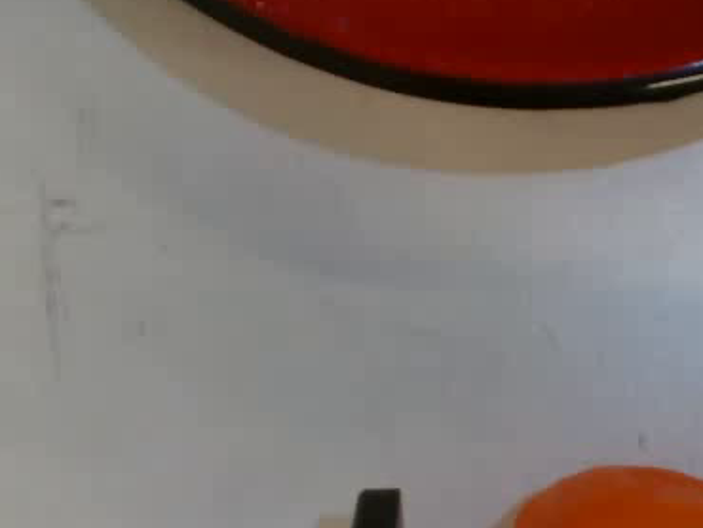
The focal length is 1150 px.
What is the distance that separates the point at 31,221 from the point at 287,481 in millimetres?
78

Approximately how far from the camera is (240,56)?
0.831ft

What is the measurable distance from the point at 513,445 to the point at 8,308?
111 millimetres

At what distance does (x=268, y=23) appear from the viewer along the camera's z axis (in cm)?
22.7

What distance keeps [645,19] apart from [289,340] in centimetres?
9.9

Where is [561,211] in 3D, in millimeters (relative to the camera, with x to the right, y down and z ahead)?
(44, -11, 240)

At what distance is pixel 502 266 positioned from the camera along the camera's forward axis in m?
0.240

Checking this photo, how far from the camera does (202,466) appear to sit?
0.241m

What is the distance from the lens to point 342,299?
24.3 centimetres

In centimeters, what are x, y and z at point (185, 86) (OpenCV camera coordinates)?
(-3.5, -3.8, 25.4)

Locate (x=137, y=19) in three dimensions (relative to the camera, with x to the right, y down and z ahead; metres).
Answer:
(-0.046, -0.053, 0.257)

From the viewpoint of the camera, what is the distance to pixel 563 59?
0.225 meters

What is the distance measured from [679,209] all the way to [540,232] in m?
0.029

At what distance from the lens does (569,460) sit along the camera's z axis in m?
0.232

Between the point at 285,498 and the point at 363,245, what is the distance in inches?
2.18

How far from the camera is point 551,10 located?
239 millimetres

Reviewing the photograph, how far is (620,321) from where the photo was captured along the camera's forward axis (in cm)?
23.5
